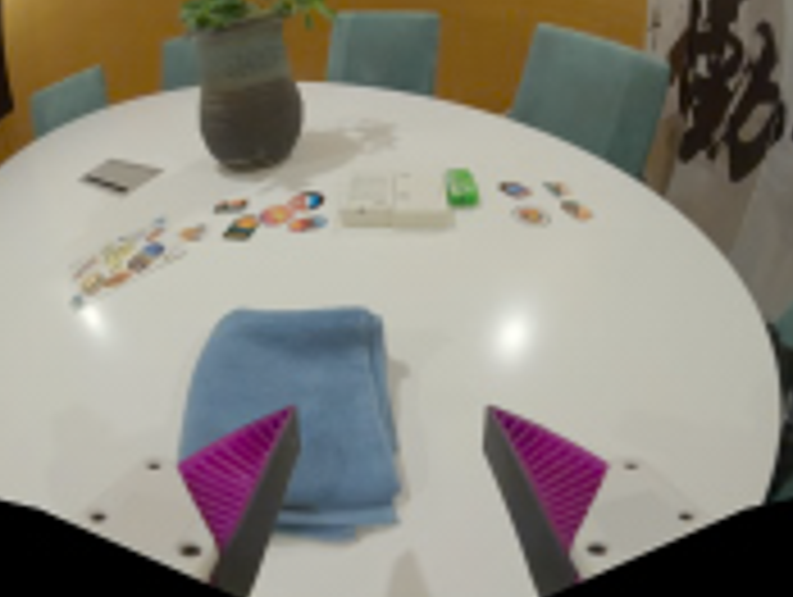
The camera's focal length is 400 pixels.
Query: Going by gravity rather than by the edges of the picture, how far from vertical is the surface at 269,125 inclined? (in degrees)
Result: 3
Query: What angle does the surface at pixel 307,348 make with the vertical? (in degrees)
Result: 26
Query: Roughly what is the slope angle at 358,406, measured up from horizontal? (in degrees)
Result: 1
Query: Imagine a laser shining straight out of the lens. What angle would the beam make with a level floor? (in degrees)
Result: 45
